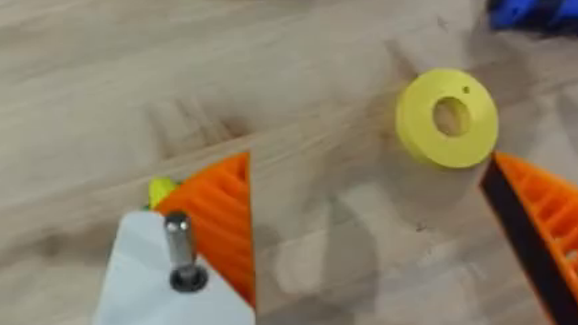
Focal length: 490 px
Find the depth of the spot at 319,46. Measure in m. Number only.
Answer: 0.457
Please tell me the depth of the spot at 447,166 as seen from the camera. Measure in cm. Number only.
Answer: 43.6
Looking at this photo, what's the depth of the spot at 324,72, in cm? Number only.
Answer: 44.9
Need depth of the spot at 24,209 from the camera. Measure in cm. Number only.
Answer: 34.6
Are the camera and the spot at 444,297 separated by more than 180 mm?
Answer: Yes
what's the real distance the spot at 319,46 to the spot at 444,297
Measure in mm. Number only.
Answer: 246
